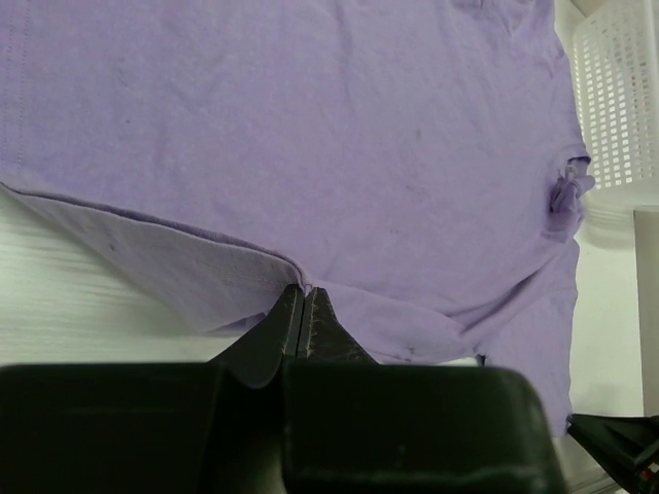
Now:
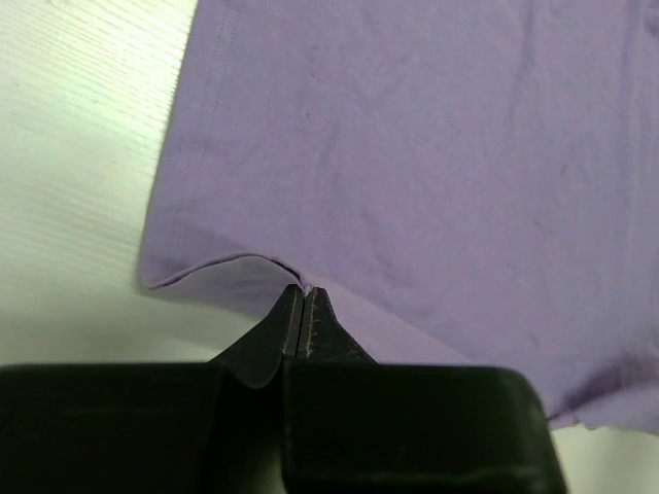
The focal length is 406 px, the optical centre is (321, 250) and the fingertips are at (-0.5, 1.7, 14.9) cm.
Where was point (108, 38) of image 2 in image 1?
out of view
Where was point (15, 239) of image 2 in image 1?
out of view
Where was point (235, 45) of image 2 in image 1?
[29, 66]
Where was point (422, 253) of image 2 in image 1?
[294, 234]
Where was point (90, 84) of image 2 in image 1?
out of view
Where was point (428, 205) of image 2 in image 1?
[286, 187]
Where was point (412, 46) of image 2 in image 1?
[224, 46]
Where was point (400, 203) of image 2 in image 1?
[253, 190]
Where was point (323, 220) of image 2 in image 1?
[173, 218]
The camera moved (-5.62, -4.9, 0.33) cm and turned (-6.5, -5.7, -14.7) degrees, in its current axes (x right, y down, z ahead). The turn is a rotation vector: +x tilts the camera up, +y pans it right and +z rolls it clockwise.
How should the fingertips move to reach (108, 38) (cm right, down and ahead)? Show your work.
In image 1: out of view, so can't triangulate
Depth by eye ≈ 17.9 cm
Right of the camera ≈ -9.5 cm
Down from the camera ≈ -9.5 cm
From the fingertips = (right, down, depth) − fingertips = (-9.5, -9.5, 17.9) − (-0.5, 1.7, 14.9) = (-9.0, -11.2, 3.0) cm
Between the fingers? no
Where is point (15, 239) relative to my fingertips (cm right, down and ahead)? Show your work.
In image 1: out of view, so can't triangulate
Depth by eye ≈ 17.5 cm
Right of the camera ≈ -13.4 cm
Down from the camera ≈ -0.5 cm
From the fingertips = (right, down, depth) − fingertips = (-13.4, -0.5, 17.5) − (-0.5, 1.7, 14.9) = (-12.9, -2.2, 2.6) cm
Between the fingers? no
